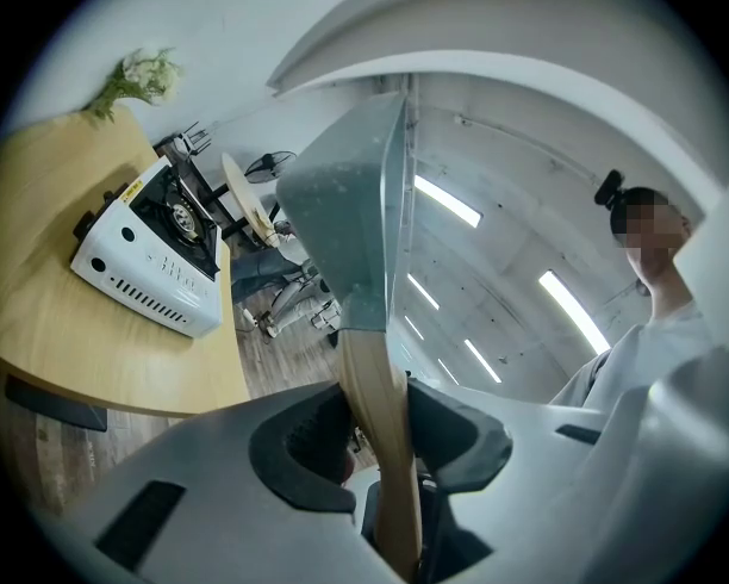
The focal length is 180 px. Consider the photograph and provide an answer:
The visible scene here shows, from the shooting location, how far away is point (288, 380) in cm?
186.3

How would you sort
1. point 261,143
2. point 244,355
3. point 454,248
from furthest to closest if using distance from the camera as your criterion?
point 454,248, point 261,143, point 244,355

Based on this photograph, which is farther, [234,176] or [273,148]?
[273,148]

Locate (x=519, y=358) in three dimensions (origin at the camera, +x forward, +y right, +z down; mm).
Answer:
(2853, 3200, 1387)

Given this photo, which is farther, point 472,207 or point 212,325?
point 472,207

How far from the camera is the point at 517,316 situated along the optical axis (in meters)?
2.545

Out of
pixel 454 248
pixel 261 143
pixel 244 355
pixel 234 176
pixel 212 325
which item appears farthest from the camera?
pixel 454 248

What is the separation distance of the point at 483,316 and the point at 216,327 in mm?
4393

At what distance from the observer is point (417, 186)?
7.810ft

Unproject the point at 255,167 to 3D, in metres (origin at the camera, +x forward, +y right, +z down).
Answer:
(1.970, -1.510, -1.696)

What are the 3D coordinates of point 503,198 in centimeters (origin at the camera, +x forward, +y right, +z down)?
(171.6, 170.4, -116.8)

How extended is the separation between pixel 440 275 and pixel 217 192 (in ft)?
14.645

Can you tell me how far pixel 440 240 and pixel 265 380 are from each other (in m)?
3.774

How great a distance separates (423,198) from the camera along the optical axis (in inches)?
123.18

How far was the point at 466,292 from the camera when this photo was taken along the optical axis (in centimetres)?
369.7

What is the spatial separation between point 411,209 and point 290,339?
10.019 ft

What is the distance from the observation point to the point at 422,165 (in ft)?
8.194

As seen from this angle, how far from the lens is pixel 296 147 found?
2.186 meters

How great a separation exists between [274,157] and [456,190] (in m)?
2.619

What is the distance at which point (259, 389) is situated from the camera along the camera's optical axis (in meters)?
1.358

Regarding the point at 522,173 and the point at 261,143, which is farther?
the point at 261,143

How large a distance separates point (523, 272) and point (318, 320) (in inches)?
172.82

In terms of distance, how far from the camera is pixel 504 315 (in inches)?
113.46
